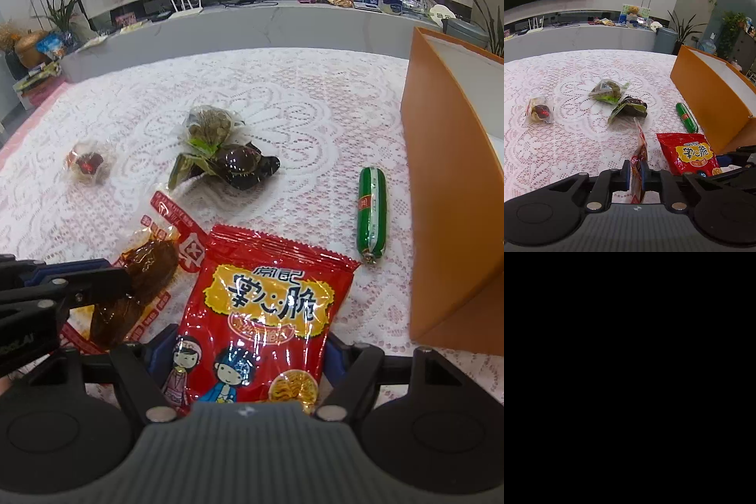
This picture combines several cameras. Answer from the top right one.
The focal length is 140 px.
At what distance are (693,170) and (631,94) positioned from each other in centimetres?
22.8

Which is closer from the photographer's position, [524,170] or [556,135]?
[524,170]

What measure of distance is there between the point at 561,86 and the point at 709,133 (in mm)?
361

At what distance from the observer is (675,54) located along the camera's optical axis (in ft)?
6.367

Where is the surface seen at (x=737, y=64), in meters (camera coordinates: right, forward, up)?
(2.096, 2.086, 1.234)

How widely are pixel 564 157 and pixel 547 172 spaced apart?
0.037m

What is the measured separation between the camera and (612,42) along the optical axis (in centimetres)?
153.9

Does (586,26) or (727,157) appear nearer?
(727,157)

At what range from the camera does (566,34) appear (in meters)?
1.263

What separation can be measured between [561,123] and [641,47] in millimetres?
1787

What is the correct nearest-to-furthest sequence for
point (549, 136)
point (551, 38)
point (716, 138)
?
point (549, 136)
point (716, 138)
point (551, 38)

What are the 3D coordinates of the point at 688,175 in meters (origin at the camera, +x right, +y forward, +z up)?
(0.040, 0.090, -0.034)

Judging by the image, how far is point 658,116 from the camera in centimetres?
30.5

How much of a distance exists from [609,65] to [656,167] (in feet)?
1.148

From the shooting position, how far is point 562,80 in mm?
338

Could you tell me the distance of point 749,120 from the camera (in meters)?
0.179

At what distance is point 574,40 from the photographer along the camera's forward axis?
4.461 feet

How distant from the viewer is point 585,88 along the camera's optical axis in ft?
1.068

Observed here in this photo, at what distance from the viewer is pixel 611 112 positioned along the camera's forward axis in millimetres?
288

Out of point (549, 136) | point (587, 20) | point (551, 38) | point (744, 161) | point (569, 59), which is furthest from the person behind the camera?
point (587, 20)

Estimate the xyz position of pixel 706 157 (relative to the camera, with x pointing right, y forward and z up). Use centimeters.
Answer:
(11.3, 18.9, -4.6)

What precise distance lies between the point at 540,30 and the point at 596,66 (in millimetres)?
1431

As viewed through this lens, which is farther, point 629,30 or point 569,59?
point 629,30
